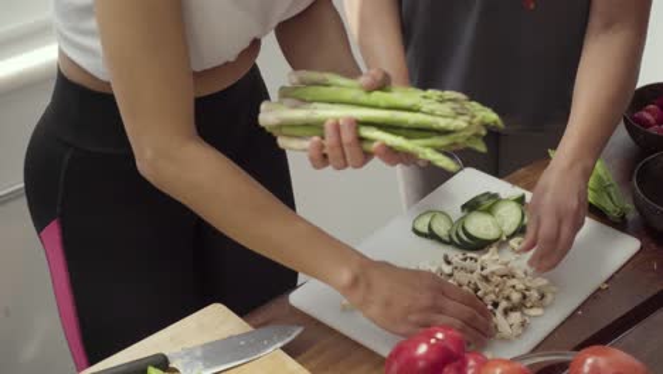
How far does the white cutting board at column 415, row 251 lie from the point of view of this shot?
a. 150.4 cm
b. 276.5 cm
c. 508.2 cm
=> a
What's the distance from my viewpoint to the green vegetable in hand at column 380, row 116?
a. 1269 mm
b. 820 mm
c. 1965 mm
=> a
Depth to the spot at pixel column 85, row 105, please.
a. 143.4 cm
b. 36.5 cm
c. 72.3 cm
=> a
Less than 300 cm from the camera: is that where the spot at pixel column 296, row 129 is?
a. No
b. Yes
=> b
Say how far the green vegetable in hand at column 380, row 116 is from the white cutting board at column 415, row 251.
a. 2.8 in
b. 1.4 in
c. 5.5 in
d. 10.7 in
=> d
